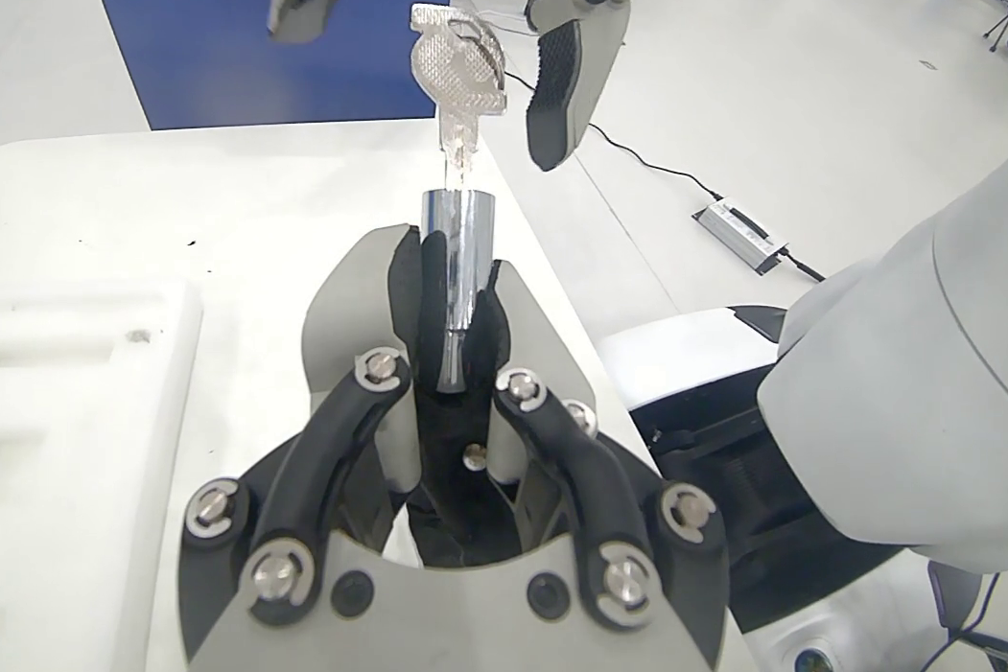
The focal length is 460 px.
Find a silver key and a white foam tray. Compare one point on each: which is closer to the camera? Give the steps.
Silver key: at (458, 74), depth ≈ 12.9 cm
White foam tray: at (11, 428), depth ≈ 29.0 cm
Compare the depths: 12.9 < 29.0
Answer: silver key
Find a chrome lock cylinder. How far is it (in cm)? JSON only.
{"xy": [458, 256], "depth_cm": 11.6}
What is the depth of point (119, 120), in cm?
142.8
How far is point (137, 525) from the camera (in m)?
0.266
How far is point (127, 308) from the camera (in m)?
0.357
